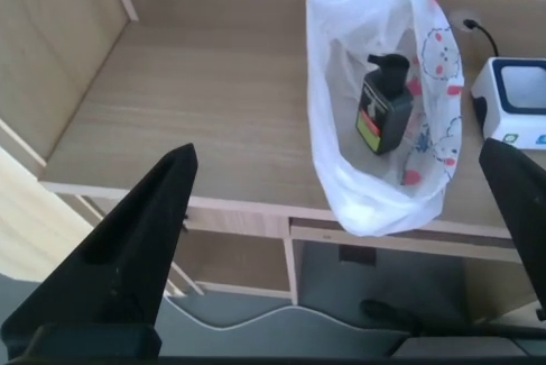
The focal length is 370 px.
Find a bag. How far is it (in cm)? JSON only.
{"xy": [349, 185], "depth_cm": 38.6}
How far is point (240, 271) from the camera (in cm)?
102.1
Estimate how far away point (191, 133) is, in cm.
52.0
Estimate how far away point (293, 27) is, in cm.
64.8
